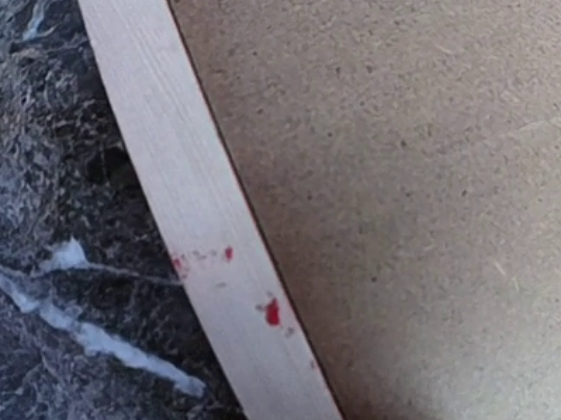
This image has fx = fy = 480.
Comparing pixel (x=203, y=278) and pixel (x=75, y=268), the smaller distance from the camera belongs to pixel (x=203, y=278).
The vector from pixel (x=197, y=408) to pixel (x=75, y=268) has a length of 4.0 cm.
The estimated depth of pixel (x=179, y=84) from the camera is 7.9 cm.
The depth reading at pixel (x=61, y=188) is 9.9 cm.
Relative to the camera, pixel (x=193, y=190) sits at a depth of 7.8 cm.
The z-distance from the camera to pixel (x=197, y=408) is 9.9 cm.
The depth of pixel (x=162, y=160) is 7.8 cm.
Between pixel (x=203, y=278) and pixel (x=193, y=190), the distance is 1.4 cm.
